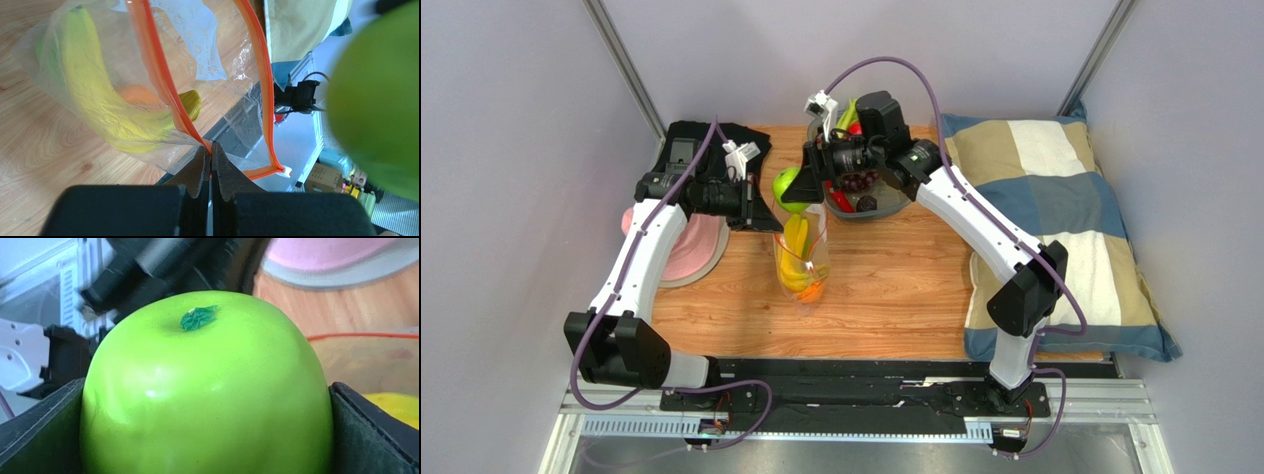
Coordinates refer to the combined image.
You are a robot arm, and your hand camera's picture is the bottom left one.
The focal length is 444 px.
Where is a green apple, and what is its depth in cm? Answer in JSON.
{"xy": [204, 424], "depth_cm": 10.1}
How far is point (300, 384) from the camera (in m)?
0.112
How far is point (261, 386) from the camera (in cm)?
10.5
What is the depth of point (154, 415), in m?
0.104
